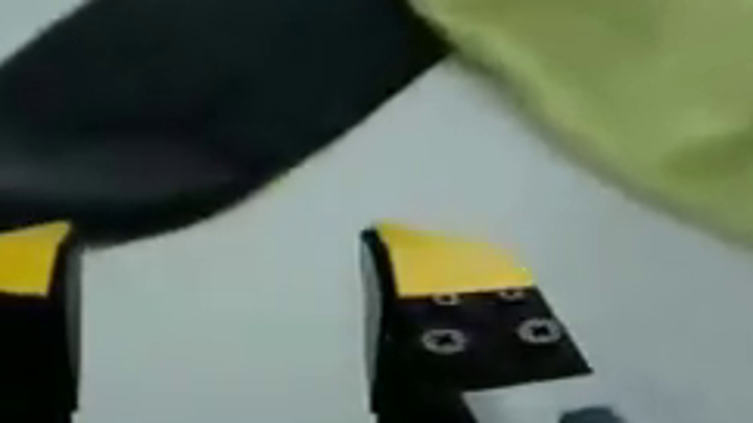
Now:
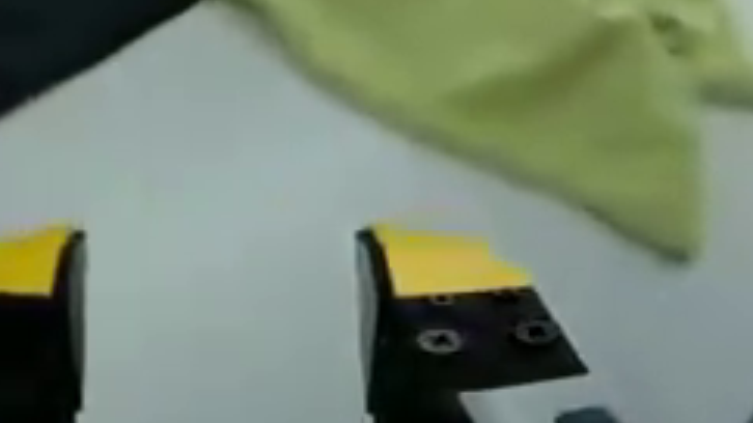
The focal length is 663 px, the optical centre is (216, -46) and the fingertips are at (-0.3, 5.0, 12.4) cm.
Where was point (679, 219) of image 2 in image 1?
out of view
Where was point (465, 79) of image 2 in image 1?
[681, 140]
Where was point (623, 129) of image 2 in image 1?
out of view
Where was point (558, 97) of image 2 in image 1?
out of view
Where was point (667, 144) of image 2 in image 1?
out of view
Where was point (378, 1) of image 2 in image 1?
[598, 61]
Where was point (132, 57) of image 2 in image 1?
[374, 126]
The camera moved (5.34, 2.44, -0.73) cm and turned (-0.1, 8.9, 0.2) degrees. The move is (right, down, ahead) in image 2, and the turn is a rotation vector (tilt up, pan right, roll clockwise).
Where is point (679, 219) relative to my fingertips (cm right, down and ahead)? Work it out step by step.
In image 1: out of view, so can't triangulate
Depth by eye ≈ 19.2 cm
Right of the camera ≈ 17.7 cm
Down from the camera ≈ 10.1 cm
From the fingertips = (right, down, depth) − fingertips = (17.7, 10.1, 19.2) − (-0.3, 5.0, 12.4) = (18.0, 5.1, 6.8) cm
Between the fingers? no
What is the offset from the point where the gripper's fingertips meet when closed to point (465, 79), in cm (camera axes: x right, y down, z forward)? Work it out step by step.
In image 1: (681, 140)
Lens distortion: too large to triangulate
Depth by eye ≈ 24.0 cm
Right of the camera ≈ 9.6 cm
Down from the camera ≈ 4.8 cm
From the fingertips = (right, down, depth) − fingertips = (9.6, 4.8, 24.0) − (-0.3, 5.0, 12.4) = (9.9, -0.2, 11.6) cm
Between the fingers? no
